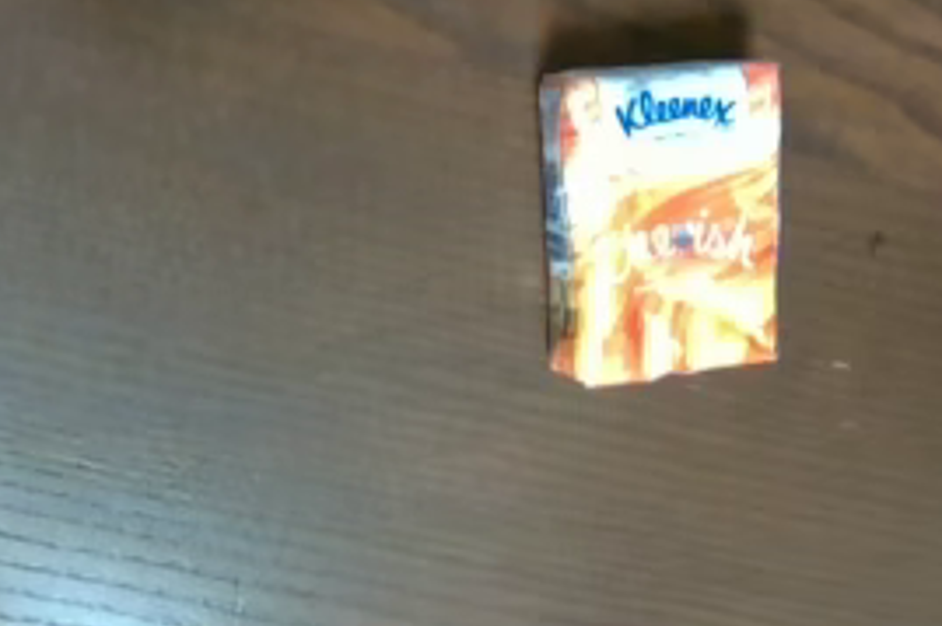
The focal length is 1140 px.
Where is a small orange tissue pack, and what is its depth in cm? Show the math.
Pixel: (660, 134)
Edge pixels: (658, 68), (671, 372)
Span in the image = sqrt((671 - 658)^2 + (372 - 68)^2) = 304 px
Real span ≈ 7.2 cm
Depth = focal length * real span / span in the image = 1140 * 7.2 / 304 = 27.0 cm
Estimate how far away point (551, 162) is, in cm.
27.0
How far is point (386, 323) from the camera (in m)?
0.289
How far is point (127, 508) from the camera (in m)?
0.286
